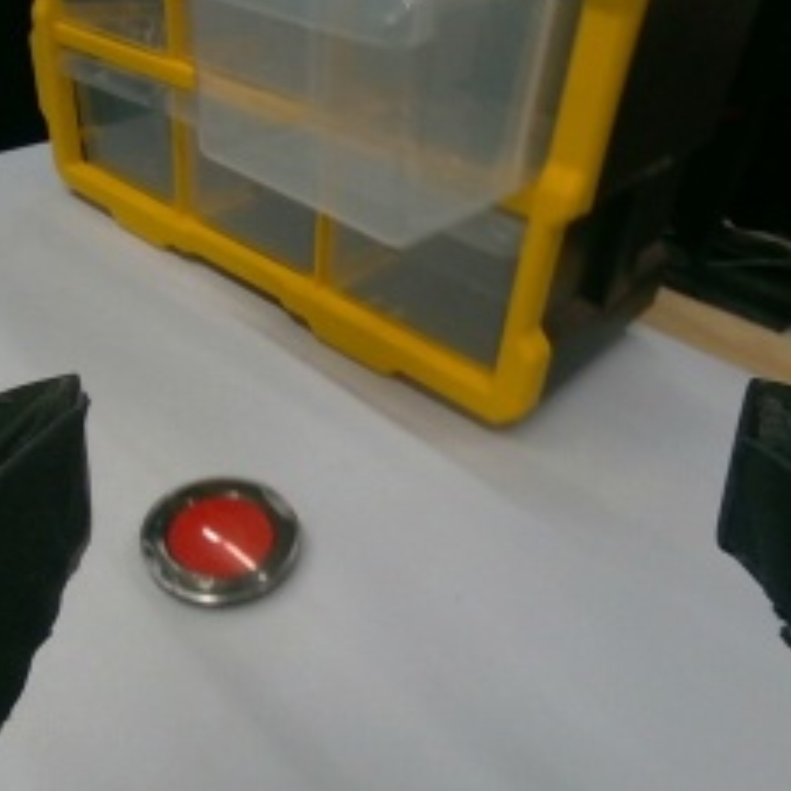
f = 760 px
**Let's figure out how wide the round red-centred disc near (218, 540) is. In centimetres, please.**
A gripper closing on the round red-centred disc near (218, 540) needs an opening of about 4.1 cm.

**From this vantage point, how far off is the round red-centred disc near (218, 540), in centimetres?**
The round red-centred disc near (218, 540) is at a depth of 29.0 cm.

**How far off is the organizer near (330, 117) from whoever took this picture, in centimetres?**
The distance from the camera to the organizer near (330, 117) is 25.8 cm.

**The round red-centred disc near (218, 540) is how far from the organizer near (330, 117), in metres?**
The straight-line distance between the organizer near (330, 117) and the round red-centred disc near (218, 540) is 0.160 m.

